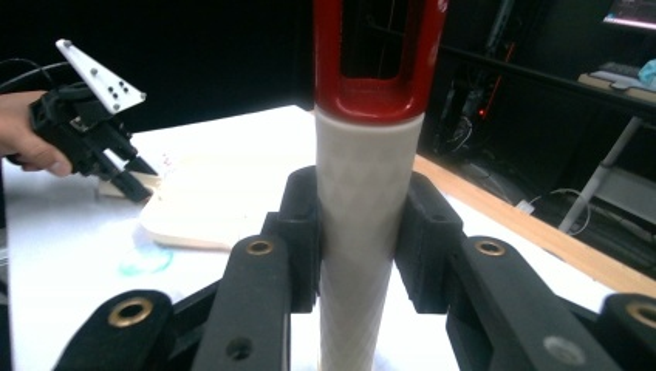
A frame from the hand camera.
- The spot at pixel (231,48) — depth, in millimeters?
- I'd estimate 1281mm.
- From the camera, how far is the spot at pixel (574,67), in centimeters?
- About 154.7cm.
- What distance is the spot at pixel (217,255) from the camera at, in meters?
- The depth is 0.351m.
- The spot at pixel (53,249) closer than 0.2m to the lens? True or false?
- false
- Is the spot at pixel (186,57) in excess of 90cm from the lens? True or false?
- true
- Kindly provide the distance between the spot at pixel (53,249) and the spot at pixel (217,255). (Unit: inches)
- roughly 6.3in
